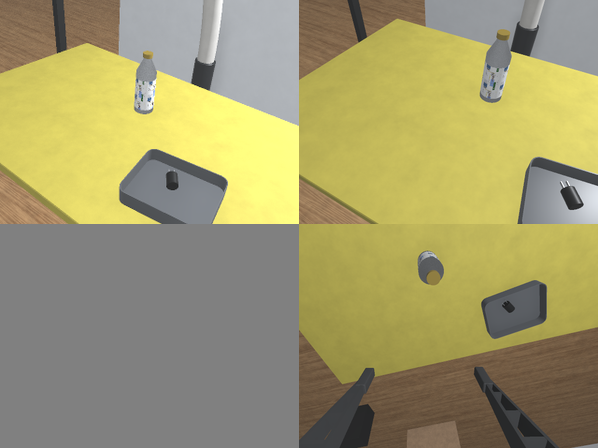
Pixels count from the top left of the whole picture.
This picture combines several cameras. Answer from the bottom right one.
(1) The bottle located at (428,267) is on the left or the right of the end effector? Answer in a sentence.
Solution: To line up with the bottle located at (428,267), the gripper must shift right.
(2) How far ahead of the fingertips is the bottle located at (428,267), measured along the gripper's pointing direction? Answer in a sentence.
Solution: In the gripper's forward direction, the gap from the tips to the bottle located at (428,267) measures 28.6 cm.
